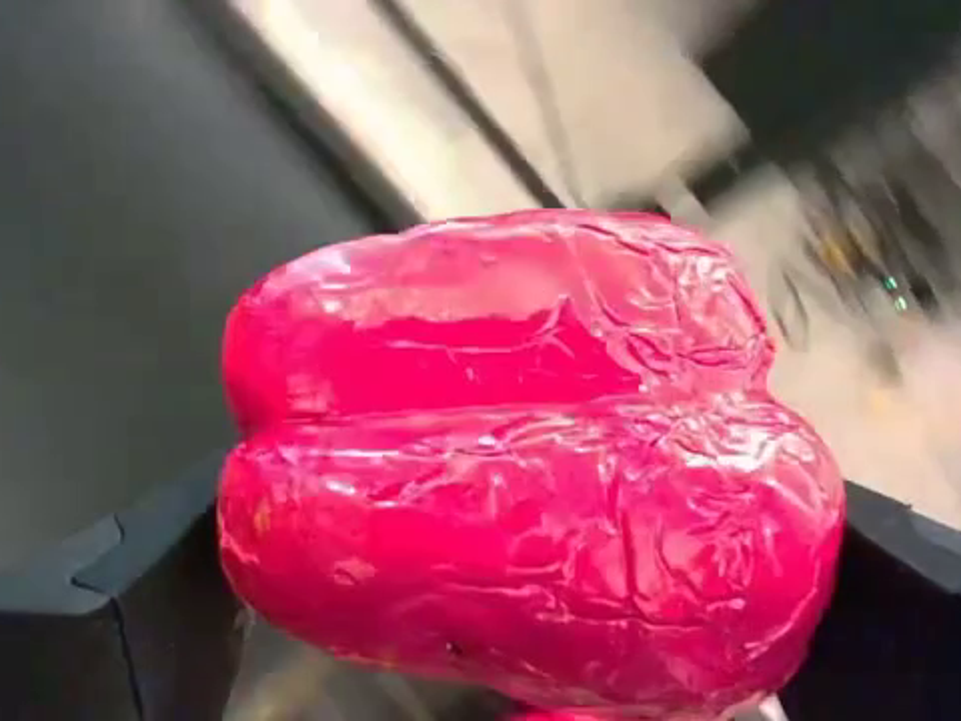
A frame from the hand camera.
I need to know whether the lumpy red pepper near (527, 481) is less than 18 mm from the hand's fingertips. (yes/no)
No.
